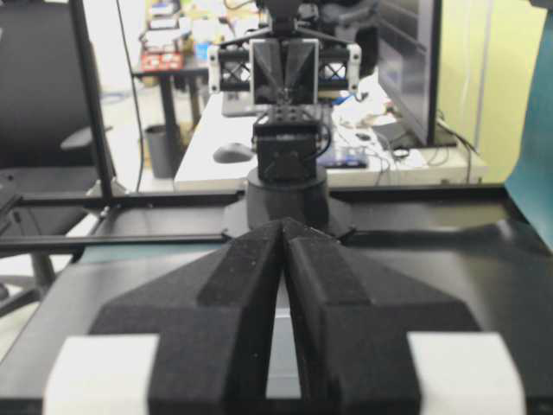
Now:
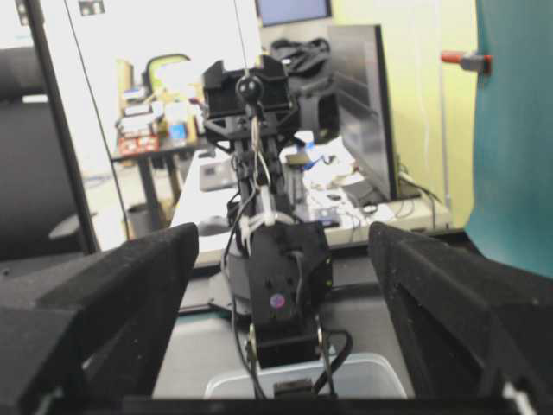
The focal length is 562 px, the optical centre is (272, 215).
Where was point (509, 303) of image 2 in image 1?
on the gripper
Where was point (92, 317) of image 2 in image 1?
on the gripper
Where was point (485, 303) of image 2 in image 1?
on the gripper
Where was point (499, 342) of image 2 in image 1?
on the gripper
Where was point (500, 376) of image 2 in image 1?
on the gripper
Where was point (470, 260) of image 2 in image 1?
on the gripper
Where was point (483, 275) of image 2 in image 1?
on the gripper
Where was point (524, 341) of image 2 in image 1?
on the gripper
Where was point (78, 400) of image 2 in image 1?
on the gripper
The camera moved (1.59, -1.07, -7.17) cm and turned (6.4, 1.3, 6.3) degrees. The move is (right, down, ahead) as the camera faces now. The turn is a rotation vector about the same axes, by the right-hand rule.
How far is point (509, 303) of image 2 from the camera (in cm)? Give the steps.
Match in image 1: it moves with the camera, so can't triangulate
Depth by eye ≈ 8.7 cm
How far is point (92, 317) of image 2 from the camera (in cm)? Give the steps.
Match in image 1: it moves with the camera, so can't triangulate
Depth by eye ≈ 8.8 cm
